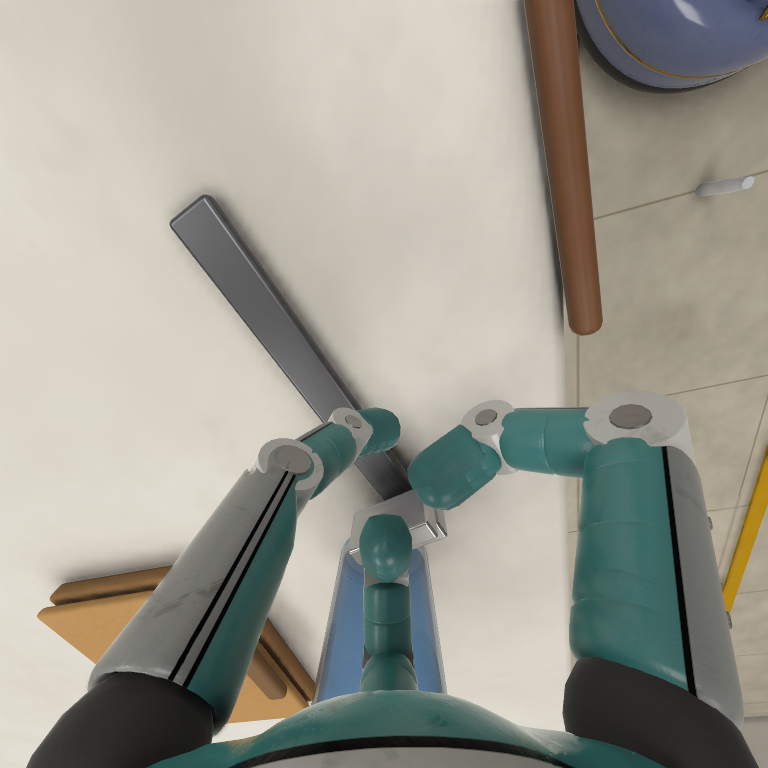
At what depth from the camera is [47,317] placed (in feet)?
0.564

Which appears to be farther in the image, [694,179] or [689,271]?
[689,271]

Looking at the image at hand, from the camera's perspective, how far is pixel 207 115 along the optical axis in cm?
13.2

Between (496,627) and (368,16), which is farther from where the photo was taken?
(496,627)

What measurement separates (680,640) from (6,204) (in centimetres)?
26.9

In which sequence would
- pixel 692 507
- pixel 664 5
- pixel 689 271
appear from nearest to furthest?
pixel 692 507 < pixel 664 5 < pixel 689 271

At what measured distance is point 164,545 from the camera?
251 mm

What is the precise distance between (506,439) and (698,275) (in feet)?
3.965

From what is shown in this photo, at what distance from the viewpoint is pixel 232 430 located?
201mm

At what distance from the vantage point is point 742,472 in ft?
3.846

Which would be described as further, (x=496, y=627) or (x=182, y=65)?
(x=496, y=627)

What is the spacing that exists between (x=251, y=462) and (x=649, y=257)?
3.683 feet

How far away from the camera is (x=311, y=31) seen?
0.394ft

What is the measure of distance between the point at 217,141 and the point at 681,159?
111.2 cm

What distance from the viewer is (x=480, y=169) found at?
13.8cm

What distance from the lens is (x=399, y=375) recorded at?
0.182 m

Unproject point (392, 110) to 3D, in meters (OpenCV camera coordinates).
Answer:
(0.004, -0.114, 0.130)

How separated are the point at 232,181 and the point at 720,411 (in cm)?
153.4

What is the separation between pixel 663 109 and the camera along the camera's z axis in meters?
0.727

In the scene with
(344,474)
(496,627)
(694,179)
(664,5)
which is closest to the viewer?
(344,474)

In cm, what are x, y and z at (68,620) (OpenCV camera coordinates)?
(-25.4, 19.1, 25.2)

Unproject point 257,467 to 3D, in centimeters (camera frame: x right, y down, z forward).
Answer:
(-3.0, 2.0, 7.5)

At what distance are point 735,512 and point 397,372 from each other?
1.848 m
